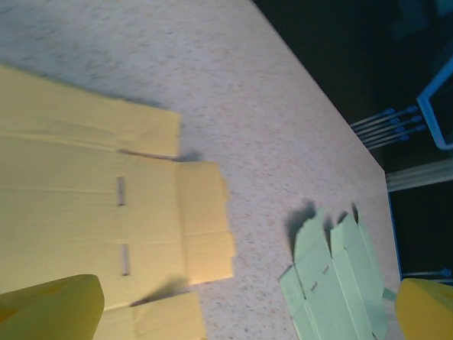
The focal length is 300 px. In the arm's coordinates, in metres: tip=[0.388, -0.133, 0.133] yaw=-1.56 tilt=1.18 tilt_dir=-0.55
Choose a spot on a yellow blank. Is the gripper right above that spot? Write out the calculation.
Yellow blank: pixel (92, 199)
Where the gripper would land: (72, 300)
Gap right in the image ≈ -0.002 m
Gap up in the image ≈ 0.059 m
Image right, in the arm's axes = (cos(yaw), sin(yaw)) = (cos(-1.56), sin(-1.56)) = (0.011, -1.000)
Image up, in the arm's axes = (-sin(yaw), cos(yaw)) = (1.000, 0.011)
Move = gap right * image right + gap up * image up = -0.002 * (0.011, -1.000) + 0.059 * (1.000, 0.011) = (0.059, 0.003) m
Target = tip + move = (0.388, -0.133) + (0.059, 0.003) = (0.447, -0.130) m
Length of the move = sqrt(0.059^2 + 0.003^2) = 0.059 m
Lined up (within 0.02 m)? 0.059 >= 0.02, so no
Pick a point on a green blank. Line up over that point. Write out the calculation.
Green blank: pixel (336, 286)
Where the gripper would land: (72, 300)
Gap right in the image ≈ 0.351 m
Gap up in the image ≈ 0.034 m
Image right, in the arm's axes = (cos(yaw), sin(yaw)) = (cos(-1.56), sin(-1.56)) = (0.011, -1.000)
Image up, in the arm's axes = (-sin(yaw), cos(yaw)) = (1.000, 0.011)
Move = gap right * image right + gap up * image up = 0.351 * (0.011, -1.000) + 0.034 * (1.000, 0.011) = (0.038, -0.351) m
Target = tip + move = (0.388, -0.133) + (0.038, -0.351) = (0.426, -0.484) m
Length of the move = sqrt(0.038^2 + (-0.351)^2) = 0.353 m
Lined up already (within 0.02 m)? 0.353 >= 0.02, so no
